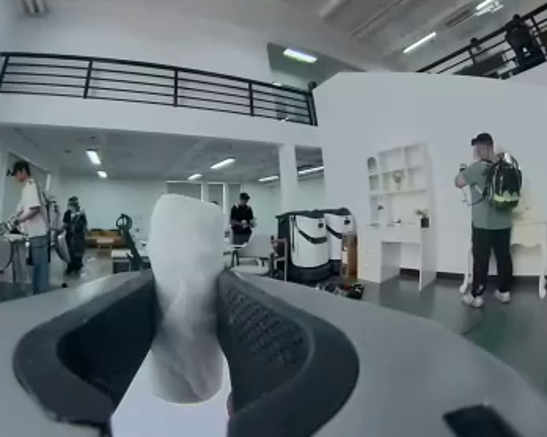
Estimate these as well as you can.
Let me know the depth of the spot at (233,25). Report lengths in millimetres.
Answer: Measured from the camera, the spot at (233,25) is 3939 mm away.
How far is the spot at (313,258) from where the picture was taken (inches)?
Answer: Relative to the camera, the spot at (313,258) sits at a depth of 145.8 in.
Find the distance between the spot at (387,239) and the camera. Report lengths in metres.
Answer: The spot at (387,239) has a depth from the camera of 3.492 m.
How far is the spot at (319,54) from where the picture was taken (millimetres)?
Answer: In this image, the depth of the spot at (319,54) is roughly 5338 mm.
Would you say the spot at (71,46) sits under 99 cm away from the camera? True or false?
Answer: false
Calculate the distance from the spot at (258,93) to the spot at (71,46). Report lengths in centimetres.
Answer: Between the spot at (258,93) and the spot at (71,46), the distance is 366.0 cm.
